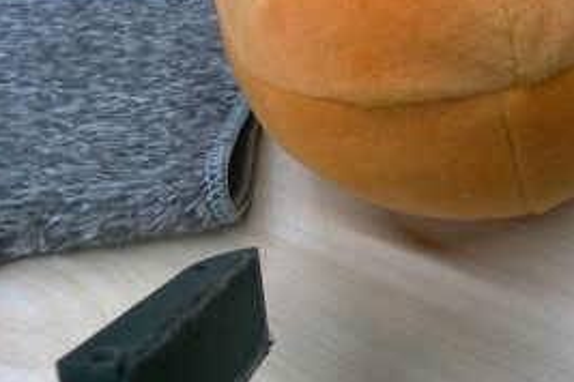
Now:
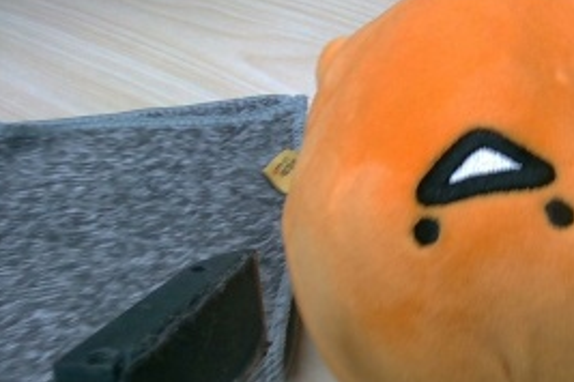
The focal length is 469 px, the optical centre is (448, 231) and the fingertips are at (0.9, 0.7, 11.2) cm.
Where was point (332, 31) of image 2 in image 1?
out of view
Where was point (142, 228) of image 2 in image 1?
[69, 80]
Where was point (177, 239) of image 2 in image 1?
[109, 85]
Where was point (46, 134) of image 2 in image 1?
out of view
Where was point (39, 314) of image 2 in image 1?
out of view
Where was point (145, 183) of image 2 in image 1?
[76, 42]
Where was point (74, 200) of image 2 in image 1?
out of view
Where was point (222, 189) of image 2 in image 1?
[165, 42]
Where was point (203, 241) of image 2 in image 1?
[139, 85]
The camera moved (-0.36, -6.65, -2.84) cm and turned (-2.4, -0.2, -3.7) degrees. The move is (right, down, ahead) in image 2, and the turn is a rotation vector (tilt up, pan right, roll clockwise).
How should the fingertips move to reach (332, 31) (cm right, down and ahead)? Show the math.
Same point in image 1: out of view, so can't triangulate
Estimated depth: about 28.1 cm
Right of the camera = (x - centre x) * depth / focal length = (332 - 448) * 28.1 / 469 = -7.0 cm
Down from the camera = (y - centre y) * depth / focal length = (31 - 231) * 28.1 / 469 = -12.0 cm
Offset = (right, down, depth) - fingertips = (-7.0, -12.0, 28.1) - (0.9, 0.7, 11.2) = (-7.9, -12.7, 16.9) cm
Would the fingertips close on that exact spot? no
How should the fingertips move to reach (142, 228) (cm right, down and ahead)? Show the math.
Same point in image 1: (69, 80)
Lens distortion: small
Corrected for the turn = (69, 80) rotated by (2.4, 0.2, 3.7) degrees = (77, 34)
Disparity in y = 34 - 228 = -194 px
Pixels from centre = 34 - 231 = -197 px
Depth = (focal length * move down - pixels from centre * move ahead) / disparity = (469 * (-6.65) - (-197) * (-2.84)) / (-194) = (-3118.85 - 559.48) / (-194) = -3678.33 / (-194) = 19.0 cm
Right of the camera = (x - centre x) * depth / focal length = (142 - 448) * 19.0 / 469 = -12.4 cm
Down from the camera = (y - centre y) * depth / focal length = (228 - 231) * 19.0 / 469 = -0.1 cm
Offset = (right, down, depth) - fingertips = (-12.4, -0.1, 19.0) - (0.9, 0.7, 11.2) = (-13.3, -0.8, 7.8) cm
Would the fingertips close on that exact spot? no
